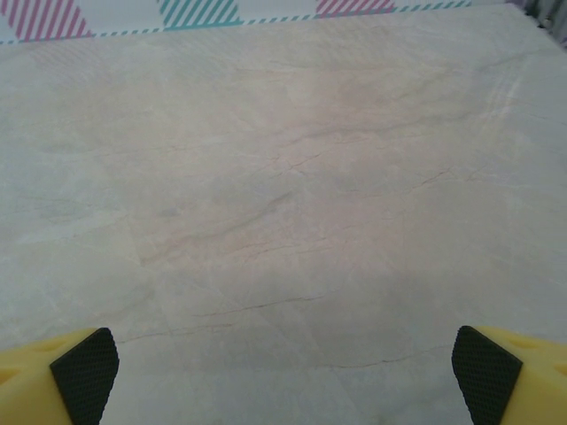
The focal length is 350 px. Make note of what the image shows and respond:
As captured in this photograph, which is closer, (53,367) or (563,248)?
(53,367)

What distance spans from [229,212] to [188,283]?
50mm

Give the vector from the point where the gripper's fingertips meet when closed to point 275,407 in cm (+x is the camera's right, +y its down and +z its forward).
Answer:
(-0.3, 4.5, 5.0)

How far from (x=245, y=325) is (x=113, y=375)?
0.080m

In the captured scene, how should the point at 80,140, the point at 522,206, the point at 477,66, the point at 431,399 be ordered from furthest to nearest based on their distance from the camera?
the point at 477,66 > the point at 80,140 > the point at 522,206 > the point at 431,399

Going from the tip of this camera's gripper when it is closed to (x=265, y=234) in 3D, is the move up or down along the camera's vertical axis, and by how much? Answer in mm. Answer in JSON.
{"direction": "up", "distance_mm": 24}

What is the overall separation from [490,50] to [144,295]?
0.344 meters

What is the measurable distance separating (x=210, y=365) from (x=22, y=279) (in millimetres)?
120

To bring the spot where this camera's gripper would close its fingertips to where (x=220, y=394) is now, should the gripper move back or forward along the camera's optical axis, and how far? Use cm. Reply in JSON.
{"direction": "forward", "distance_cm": 5.5}

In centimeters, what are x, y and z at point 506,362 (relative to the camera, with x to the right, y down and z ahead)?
(4.7, 3.1, 7.2)

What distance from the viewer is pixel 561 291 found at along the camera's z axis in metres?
0.166

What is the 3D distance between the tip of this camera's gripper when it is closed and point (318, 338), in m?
0.072

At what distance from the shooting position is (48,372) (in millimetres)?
68

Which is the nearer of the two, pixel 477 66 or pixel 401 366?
pixel 401 366

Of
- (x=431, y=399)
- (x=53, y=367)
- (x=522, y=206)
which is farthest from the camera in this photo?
(x=522, y=206)

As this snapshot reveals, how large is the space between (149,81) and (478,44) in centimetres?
30.2

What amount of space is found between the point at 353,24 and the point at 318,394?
1.143 ft

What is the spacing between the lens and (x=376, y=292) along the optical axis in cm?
17.2

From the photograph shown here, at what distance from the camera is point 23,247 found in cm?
20.4

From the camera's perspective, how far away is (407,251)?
7.29 inches

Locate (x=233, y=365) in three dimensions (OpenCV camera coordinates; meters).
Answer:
(-0.020, 0.068, 0.155)

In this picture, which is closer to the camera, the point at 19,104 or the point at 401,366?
the point at 401,366

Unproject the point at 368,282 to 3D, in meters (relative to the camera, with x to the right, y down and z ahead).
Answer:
(0.045, 0.035, 0.175)

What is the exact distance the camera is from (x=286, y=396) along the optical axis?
5.72 inches

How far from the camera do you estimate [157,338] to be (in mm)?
164

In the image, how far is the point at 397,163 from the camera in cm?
22.6

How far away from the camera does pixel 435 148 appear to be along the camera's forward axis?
233mm
